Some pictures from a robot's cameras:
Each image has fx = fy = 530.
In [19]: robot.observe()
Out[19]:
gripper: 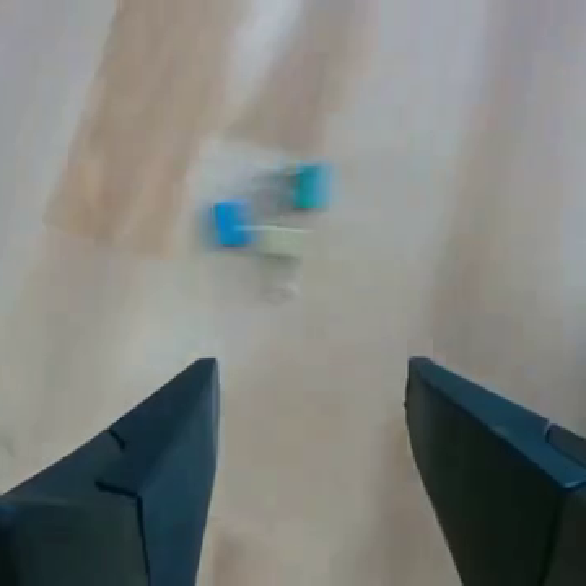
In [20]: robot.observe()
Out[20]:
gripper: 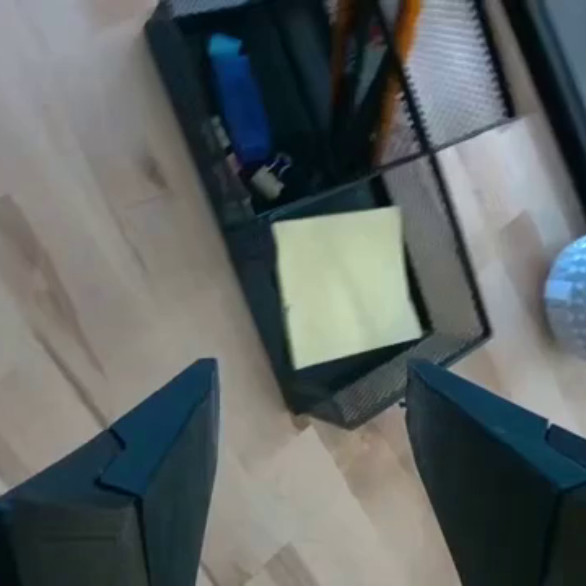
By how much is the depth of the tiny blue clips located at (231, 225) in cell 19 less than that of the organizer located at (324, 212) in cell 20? 9.7 centimeters.
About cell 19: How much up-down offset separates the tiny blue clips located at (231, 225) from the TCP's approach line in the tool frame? 1.0 centimeters up.
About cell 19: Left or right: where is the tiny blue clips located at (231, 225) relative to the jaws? Left.
